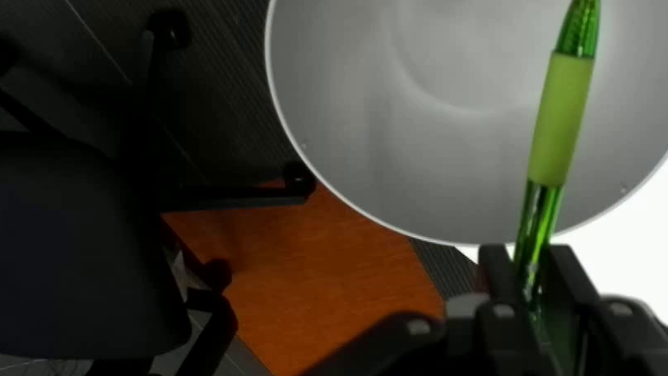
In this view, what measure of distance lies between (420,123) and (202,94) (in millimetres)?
948

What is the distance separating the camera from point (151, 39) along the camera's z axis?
106.7 cm

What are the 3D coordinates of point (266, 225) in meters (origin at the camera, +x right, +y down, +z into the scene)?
(-0.144, 0.084, 1.355)

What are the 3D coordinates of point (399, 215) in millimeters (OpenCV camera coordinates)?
(32, 14, 293)

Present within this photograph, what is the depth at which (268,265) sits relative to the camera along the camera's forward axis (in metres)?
1.430

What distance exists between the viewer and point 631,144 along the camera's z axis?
0.261m

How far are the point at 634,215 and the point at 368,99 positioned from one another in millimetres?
169

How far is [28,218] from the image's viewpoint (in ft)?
2.714

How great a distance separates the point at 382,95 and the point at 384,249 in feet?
3.409

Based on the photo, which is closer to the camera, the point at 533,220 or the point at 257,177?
the point at 533,220

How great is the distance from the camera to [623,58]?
26.5 centimetres

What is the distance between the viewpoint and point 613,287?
368 millimetres

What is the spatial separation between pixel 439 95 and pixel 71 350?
88.7cm

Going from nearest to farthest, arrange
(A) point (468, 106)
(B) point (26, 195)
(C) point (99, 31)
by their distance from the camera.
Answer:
1. (A) point (468, 106)
2. (B) point (26, 195)
3. (C) point (99, 31)

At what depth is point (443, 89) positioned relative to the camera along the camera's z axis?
12.26 inches

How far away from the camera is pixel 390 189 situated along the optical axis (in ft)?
0.983

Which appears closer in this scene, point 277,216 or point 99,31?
point 99,31

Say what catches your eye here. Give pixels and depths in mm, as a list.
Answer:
- pen (560, 118): 146 mm
